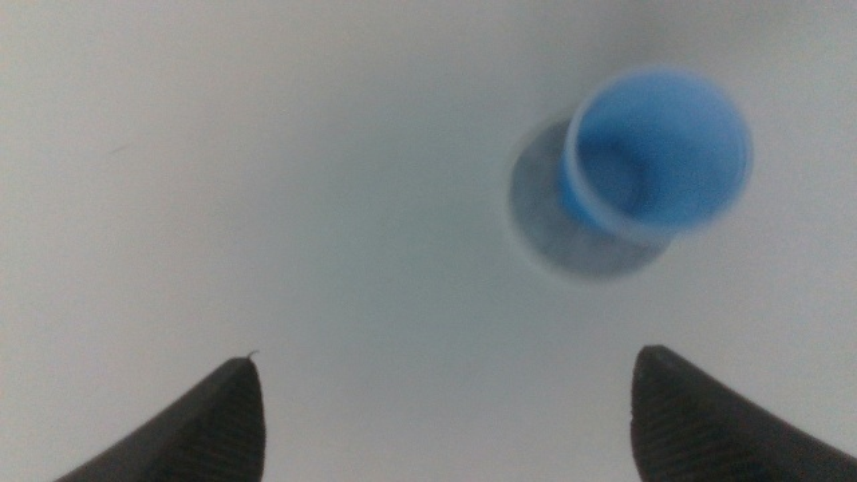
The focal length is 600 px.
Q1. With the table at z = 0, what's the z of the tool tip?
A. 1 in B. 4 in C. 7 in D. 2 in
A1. C. 7 in

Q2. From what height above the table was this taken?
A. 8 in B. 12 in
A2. B. 12 in

